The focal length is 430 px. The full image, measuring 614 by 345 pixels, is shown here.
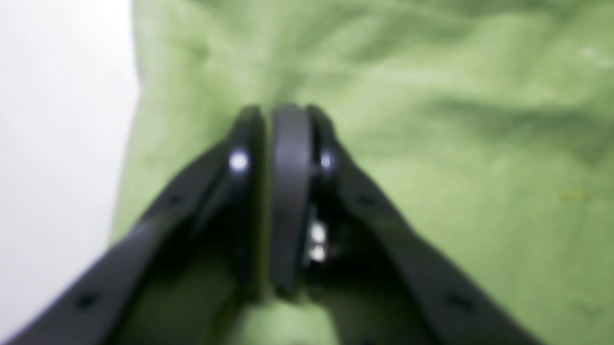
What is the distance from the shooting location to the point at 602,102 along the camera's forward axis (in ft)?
0.42

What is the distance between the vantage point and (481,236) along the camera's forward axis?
0.13 metres

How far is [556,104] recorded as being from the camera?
0.422ft

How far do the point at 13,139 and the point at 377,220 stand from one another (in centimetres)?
10.2

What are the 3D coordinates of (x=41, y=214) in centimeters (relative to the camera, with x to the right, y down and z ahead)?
(-7.5, 1.2, 11.6)

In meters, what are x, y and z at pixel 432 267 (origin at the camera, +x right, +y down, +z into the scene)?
(0.020, 0.016, 0.072)

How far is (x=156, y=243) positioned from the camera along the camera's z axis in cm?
7.2

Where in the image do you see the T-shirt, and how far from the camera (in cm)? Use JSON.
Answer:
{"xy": [472, 117], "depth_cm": 12.8}

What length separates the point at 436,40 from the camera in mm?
127

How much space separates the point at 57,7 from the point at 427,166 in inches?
4.44

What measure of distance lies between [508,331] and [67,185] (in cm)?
11.1

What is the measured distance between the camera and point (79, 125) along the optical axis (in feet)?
0.38

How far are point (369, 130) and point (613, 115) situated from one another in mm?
71

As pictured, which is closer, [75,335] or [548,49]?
[75,335]

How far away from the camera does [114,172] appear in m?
0.12

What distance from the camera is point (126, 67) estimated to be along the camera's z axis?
0.11 m

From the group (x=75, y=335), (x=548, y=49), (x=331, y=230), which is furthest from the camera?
(x=548, y=49)

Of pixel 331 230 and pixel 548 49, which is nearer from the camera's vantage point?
pixel 331 230
